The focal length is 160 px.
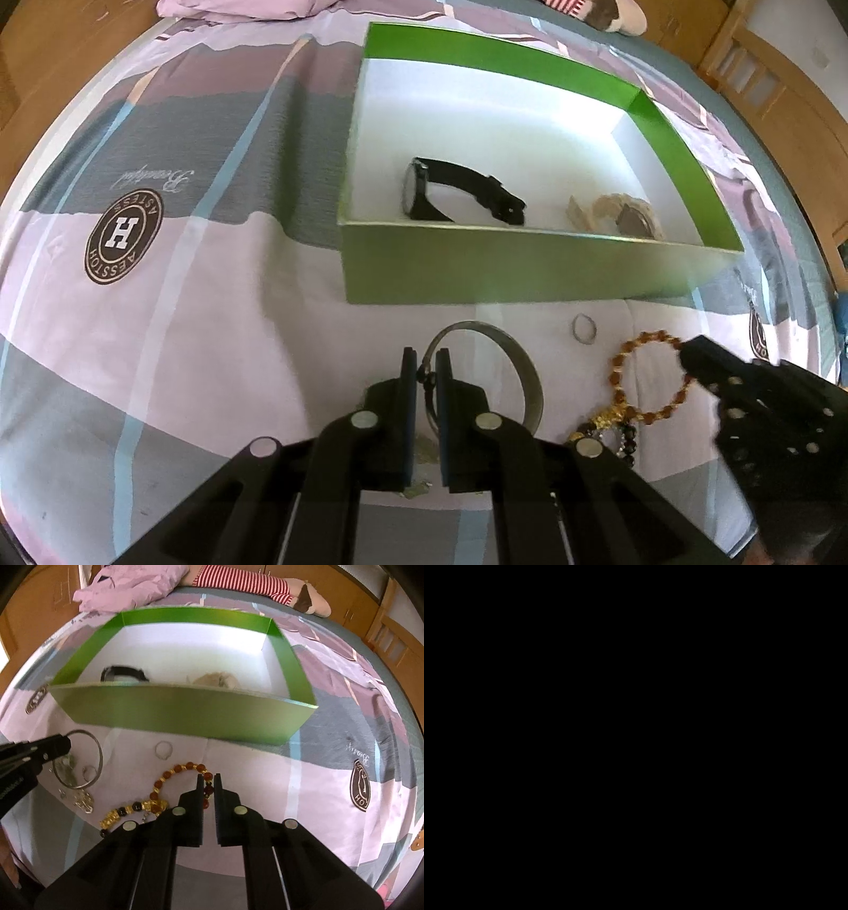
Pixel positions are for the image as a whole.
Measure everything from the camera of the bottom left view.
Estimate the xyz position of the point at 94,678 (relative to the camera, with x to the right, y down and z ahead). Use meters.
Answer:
(-0.174, -0.091, 0.191)

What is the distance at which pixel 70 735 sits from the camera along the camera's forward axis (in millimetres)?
157

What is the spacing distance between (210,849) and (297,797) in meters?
0.10

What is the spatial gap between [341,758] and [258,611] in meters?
0.51

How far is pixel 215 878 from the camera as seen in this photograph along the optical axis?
106 mm

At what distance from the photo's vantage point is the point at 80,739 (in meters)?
0.16

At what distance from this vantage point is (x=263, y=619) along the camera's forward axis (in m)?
0.21

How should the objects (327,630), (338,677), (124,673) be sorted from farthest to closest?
(327,630), (338,677), (124,673)

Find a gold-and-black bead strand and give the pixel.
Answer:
[127,812]

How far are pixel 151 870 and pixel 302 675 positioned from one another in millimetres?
182

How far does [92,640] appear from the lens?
16.0 cm

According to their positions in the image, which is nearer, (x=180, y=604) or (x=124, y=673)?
(x=124, y=673)

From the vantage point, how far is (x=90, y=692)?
0.11 m

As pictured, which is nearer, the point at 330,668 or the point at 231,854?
the point at 231,854

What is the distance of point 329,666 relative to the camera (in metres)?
0.29

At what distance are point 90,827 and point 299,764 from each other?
236mm

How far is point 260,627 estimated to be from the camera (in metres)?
0.23

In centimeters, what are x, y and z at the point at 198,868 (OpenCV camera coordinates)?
(-1.0, 11.5, 11.0)
